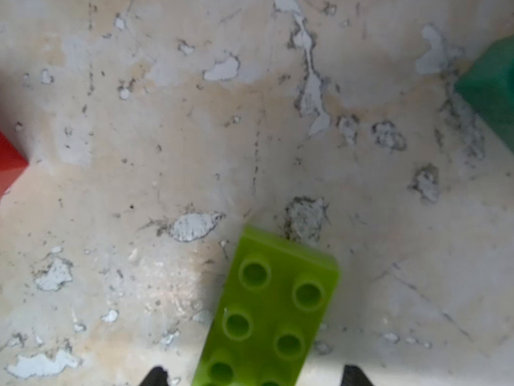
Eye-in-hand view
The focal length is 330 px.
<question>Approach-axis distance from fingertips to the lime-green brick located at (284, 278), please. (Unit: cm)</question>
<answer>~1.2 cm</answer>
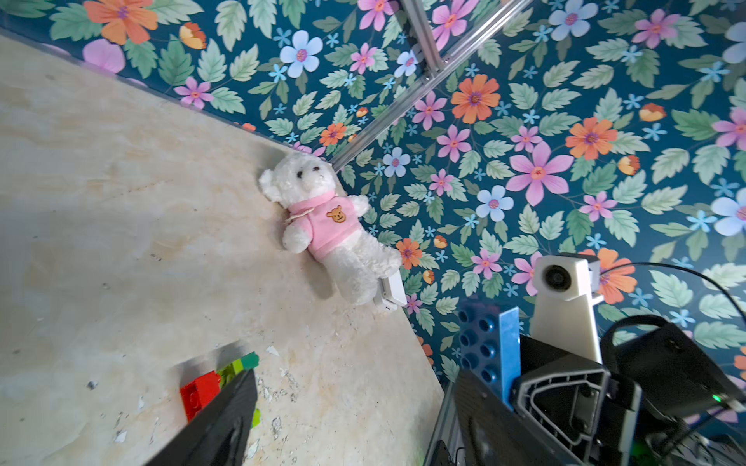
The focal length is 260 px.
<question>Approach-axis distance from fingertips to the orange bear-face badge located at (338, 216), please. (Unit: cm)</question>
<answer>~40.1 cm</answer>
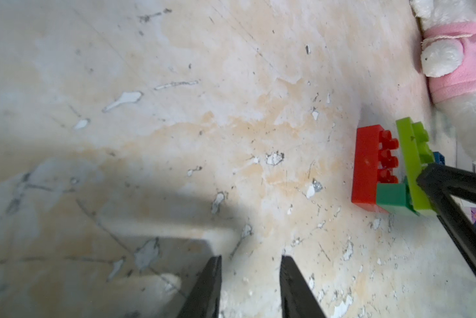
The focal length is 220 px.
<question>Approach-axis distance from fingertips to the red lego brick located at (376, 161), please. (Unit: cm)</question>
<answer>~8.6 cm</answer>
